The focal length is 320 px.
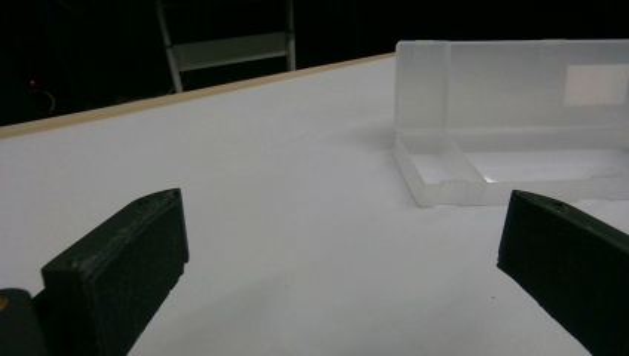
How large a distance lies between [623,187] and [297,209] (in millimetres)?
225

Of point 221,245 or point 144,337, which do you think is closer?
point 144,337

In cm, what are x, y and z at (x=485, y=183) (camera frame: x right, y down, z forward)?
(11.5, 0.3, 21.6)

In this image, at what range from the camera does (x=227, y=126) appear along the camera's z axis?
1.085ft

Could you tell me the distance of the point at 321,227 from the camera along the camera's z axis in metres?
0.21

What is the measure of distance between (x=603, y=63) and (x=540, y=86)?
0.05 m

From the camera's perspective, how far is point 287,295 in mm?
167

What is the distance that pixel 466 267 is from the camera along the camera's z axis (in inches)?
7.09

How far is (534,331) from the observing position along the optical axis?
0.15 meters

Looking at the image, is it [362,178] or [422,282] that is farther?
[362,178]

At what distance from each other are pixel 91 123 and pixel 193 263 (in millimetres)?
257

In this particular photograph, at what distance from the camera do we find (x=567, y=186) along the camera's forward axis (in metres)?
0.22

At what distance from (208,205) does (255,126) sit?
12.6cm

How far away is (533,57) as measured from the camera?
260 millimetres

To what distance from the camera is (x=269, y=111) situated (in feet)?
1.18

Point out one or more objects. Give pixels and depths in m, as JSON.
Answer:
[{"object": "case", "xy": [512, 126], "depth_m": 0.279}]

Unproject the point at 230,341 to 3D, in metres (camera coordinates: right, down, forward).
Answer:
(-0.039, 0.075, 0.147)
